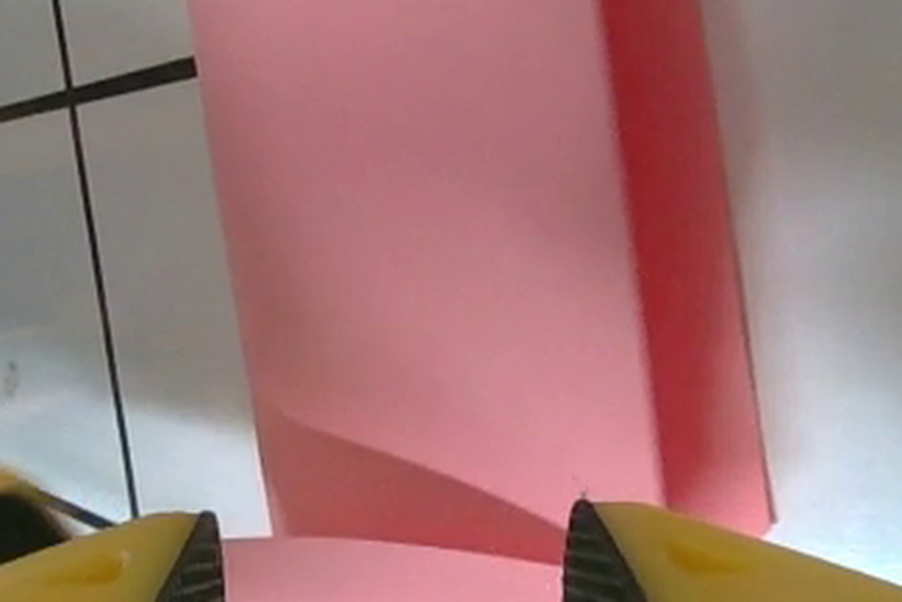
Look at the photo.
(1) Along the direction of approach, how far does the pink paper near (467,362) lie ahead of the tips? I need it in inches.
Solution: 2.0
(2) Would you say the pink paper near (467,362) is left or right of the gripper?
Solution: right
